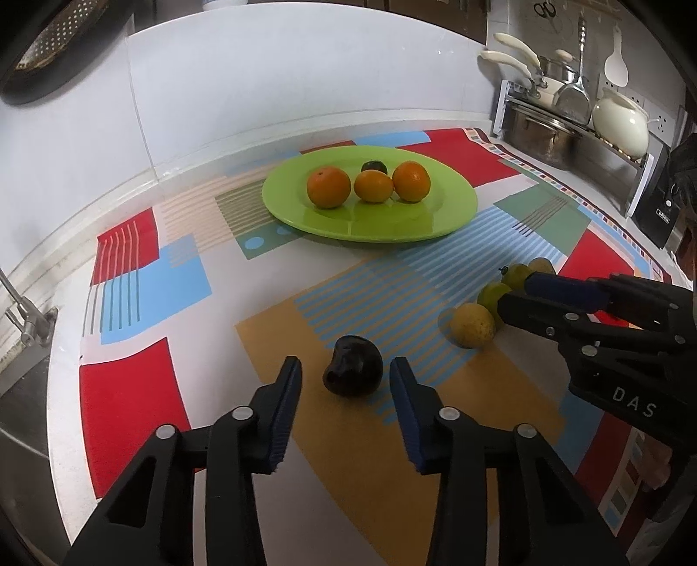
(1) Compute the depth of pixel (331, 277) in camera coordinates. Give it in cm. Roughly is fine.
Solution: Around 19 centimeters
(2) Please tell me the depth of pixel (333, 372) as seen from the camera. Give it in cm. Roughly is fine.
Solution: Around 12 centimeters
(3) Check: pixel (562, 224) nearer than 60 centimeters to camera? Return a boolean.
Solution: True
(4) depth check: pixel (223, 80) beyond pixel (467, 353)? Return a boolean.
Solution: True
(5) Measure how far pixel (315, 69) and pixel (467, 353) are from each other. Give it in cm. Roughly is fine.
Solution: Around 38 centimeters
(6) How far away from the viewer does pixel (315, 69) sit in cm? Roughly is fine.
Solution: Around 26 centimeters
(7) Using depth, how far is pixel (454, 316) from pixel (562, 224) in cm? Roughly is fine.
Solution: Around 26 centimeters
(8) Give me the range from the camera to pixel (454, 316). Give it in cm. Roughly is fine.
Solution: Around 15 centimeters
